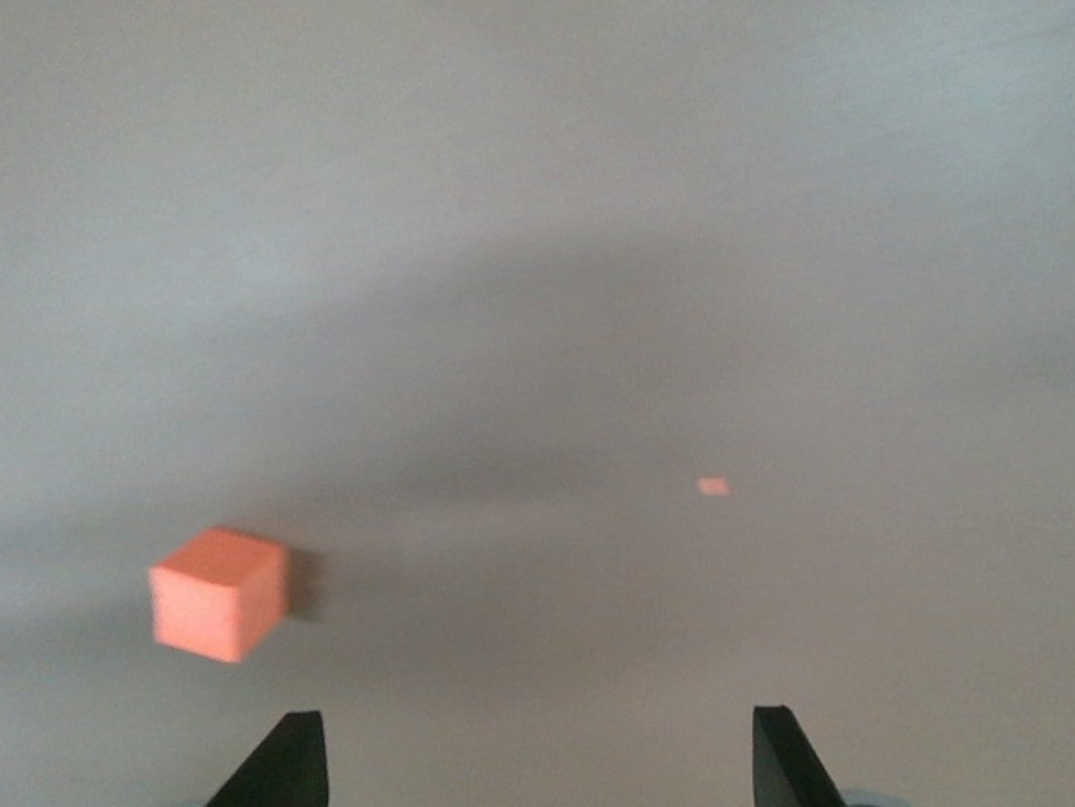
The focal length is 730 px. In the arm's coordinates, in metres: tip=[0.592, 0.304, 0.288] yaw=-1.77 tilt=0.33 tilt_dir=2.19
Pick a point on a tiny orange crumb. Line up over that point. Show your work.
Tiny orange crumb: pixel (713, 485)
Spot straight below the gripper: (676, 386)
Offset right in the image ~ 0.026 m
Offset up in the image ~ -0.063 m
Image right, in the arm's axes = (cos(yaw), sin(yaw)) = (cos(-1.77), sin(-1.77)) = (-0.198, -0.980)
Image up, in the arm's axes = (-sin(yaw), cos(yaw)) = (0.980, -0.198)
Move = offset right * image right + offset up * image up = 0.026 * (-0.198, -0.980) + (-0.063) * (0.980, -0.198) = (-0.067, -0.013) m
New position = tip + move = (0.592, 0.304) + (-0.067, -0.013) = (0.525, 0.291) m
Length of the move = sqrt((-0.067)**2 + (-0.013)**2) = 0.068 m
Lined up before the move (within 0.02 m)? 0.068 >= 0.02, so no
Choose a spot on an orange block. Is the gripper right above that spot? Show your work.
Orange block: pixel (218, 592)
Spot straight below the gripper: (676, 386)
Offset right in the image ~ -0.290 m
Offset up in the image ~ -0.136 m
Image right, in the arm's axes = (cos(yaw), sin(yaw)) = (cos(-1.77), sin(-1.77)) = (-0.198, -0.980)
Image up, in the arm's axes = (-sin(yaw), cos(yaw)) = (0.980, -0.198)
Move = offset right * image right + offset up * image up = -0.290 * (-0.198, -0.980) + (-0.136) * (0.980, -0.198) = (-0.076, 0.311) m
New position = tip + move = (0.592, 0.304) + (-0.076, 0.311) = (0.516, 0.615) m
Length of the move = sqrt((-0.076)**2 + 0.311**2) = 0.320 m
Lined up (within 0.02 m)? 0.320 >= 0.02, so no
